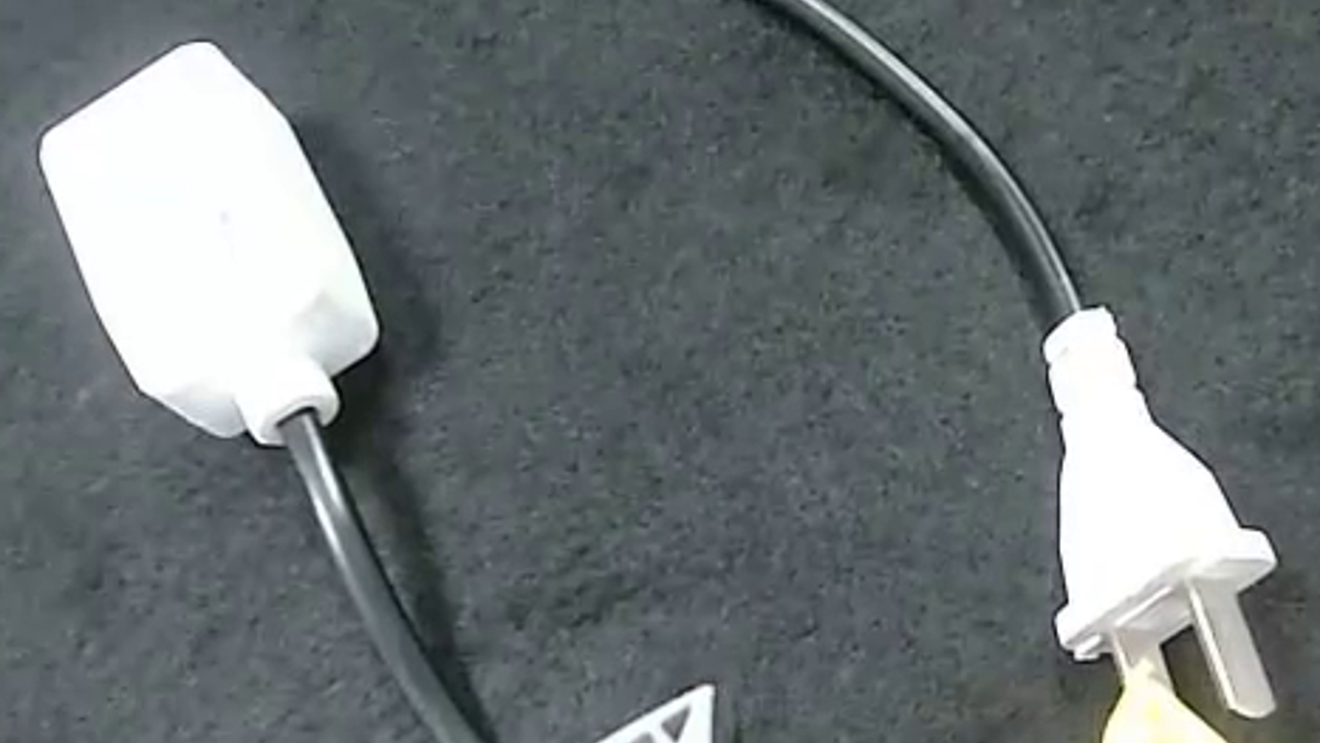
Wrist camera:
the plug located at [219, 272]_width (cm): 3.2
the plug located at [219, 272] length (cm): 5.1
